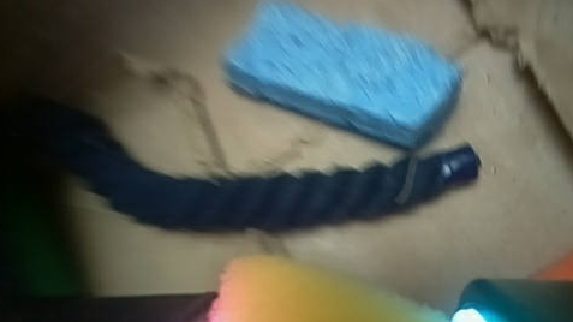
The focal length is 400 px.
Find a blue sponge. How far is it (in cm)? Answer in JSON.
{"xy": [368, 81], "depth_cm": 11.8}
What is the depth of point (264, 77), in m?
0.125
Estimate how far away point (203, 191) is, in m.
0.123
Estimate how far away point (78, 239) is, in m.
0.141
